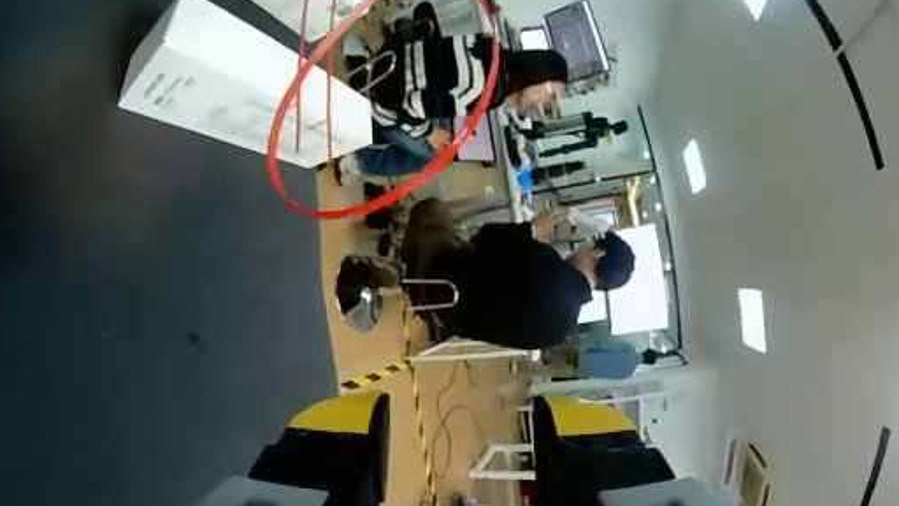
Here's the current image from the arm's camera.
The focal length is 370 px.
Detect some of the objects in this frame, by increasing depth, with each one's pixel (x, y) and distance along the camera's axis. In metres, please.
black stool: [362, 281]; 1.694 m
white table: [499, 118]; 1.871 m
computer monitor: [571, 28]; 2.203 m
white table: [452, 348]; 2.270 m
computer monitor: [532, 37]; 2.326 m

